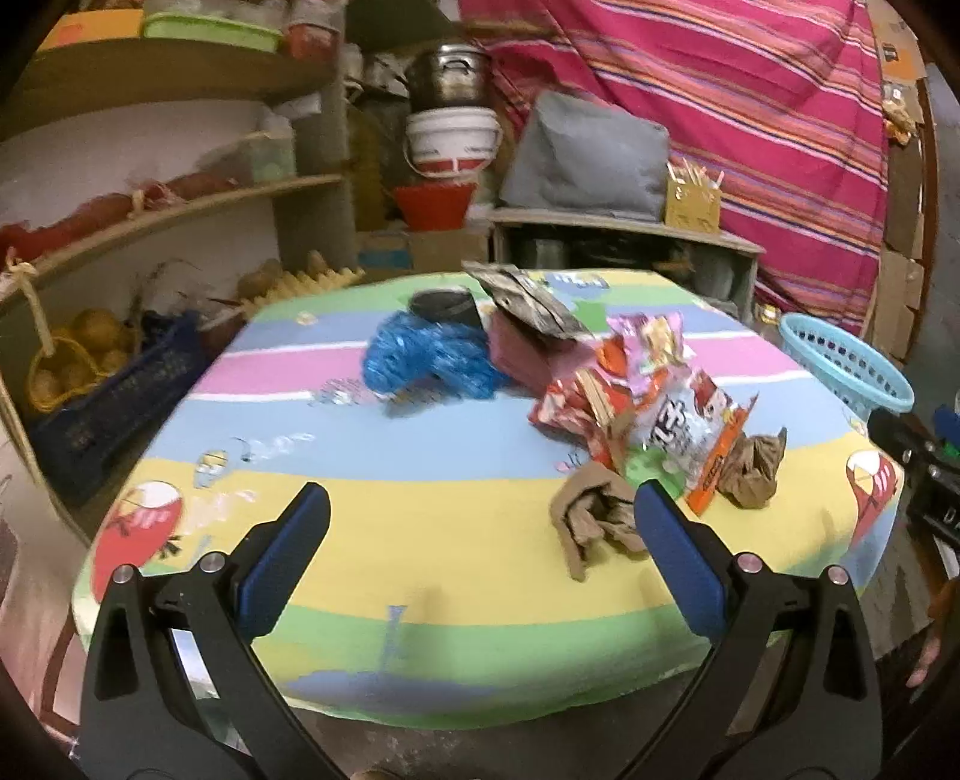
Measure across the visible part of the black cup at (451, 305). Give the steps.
Physical size ≈ 6.1 cm
Endpoints: (409, 299), (477, 309)
Size in the image = √((477 − 409)² + (309 − 299)²) = 69 px
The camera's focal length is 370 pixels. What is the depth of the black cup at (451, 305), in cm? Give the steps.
Depth = focal length × physical size / size in the image = 370 × 6.1 / 69 = 32.7 cm
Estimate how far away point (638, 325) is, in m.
0.325
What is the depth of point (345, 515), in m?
0.202
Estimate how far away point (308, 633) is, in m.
0.134
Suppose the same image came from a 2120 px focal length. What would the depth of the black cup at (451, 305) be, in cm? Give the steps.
Depth = focal length × physical size / size in the image = 2120 × 6.1 / 69 = 187.4 cm
